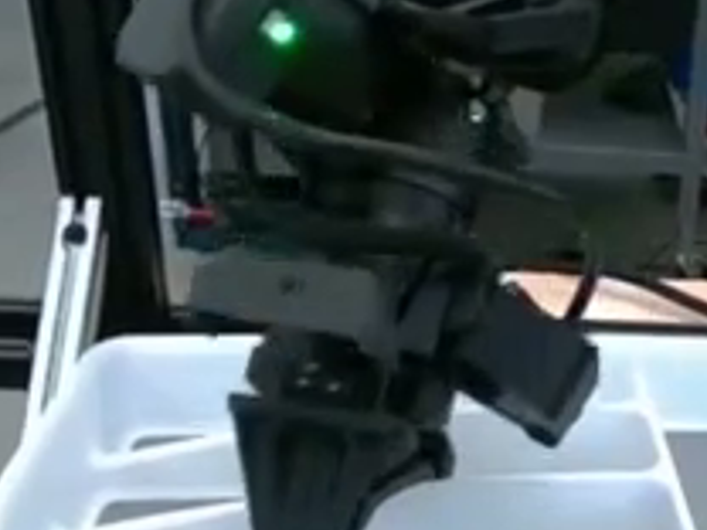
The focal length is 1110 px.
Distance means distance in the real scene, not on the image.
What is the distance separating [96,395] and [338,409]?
0.209 m

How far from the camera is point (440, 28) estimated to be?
1.277 ft

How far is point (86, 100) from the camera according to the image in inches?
21.97

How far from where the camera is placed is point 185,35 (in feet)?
1.168

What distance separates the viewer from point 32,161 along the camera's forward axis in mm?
3660

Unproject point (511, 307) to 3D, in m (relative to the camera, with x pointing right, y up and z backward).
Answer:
(0.055, -0.015, -0.386)

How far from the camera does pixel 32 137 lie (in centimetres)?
387.5

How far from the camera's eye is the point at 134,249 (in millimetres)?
586

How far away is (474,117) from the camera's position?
16.14 inches

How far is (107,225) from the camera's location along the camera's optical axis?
580 mm

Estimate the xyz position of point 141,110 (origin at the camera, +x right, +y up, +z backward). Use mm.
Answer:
(-94, 70, -565)

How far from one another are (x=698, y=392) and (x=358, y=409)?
0.254 m

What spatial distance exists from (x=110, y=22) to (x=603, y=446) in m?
0.288

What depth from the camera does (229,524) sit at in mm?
456

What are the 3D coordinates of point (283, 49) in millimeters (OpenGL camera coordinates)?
(-19, 66, -366)
